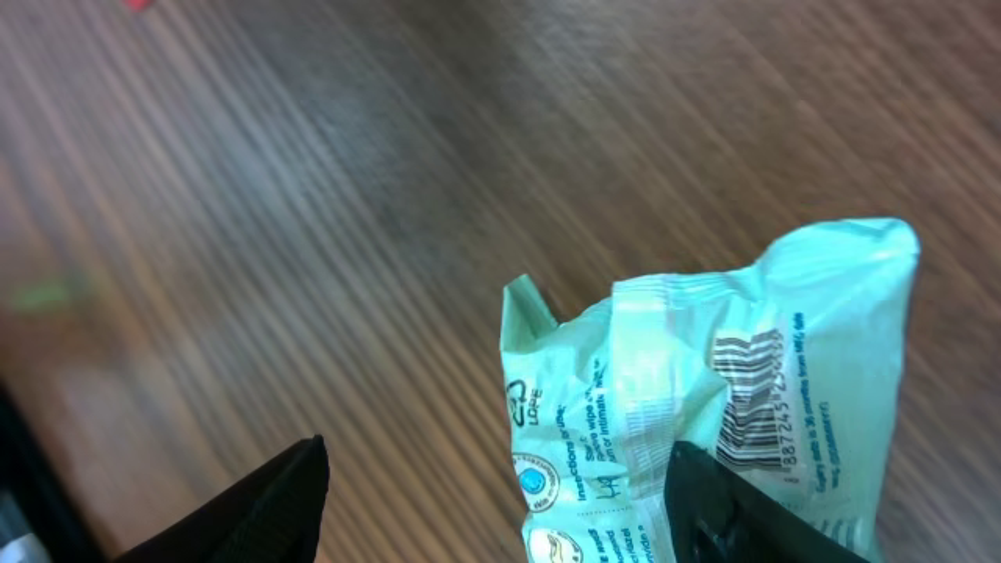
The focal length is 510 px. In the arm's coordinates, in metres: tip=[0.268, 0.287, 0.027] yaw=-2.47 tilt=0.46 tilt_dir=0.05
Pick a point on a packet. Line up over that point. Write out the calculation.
Packet: at (742, 360)
Where the gripper would land: (514, 440)
Error right in the picture ≈ 0.041 m
Error up in the picture ≈ 0.021 m
Picture right, in the arm's axes = (cos(yaw), sin(yaw)) = (cos(-2.47), sin(-2.47)) = (-0.783, -0.622)
Picture up, in the arm's axes = (-sin(yaw), cos(yaw)) = (0.622, -0.783)
Move = error right * picture right + error up * picture up = 0.041 * (-0.783, -0.622) + 0.021 * (0.622, -0.783) = (-0.019, -0.042) m
New position = tip + move = (0.268, 0.287) + (-0.019, -0.042) = (0.249, 0.245) m
Length of the move = sqrt((-0.019)^2 + (-0.042)^2) = 0.046 m
Lined up before moving (within 0.02 m)? 0.046 >= 0.02, so no
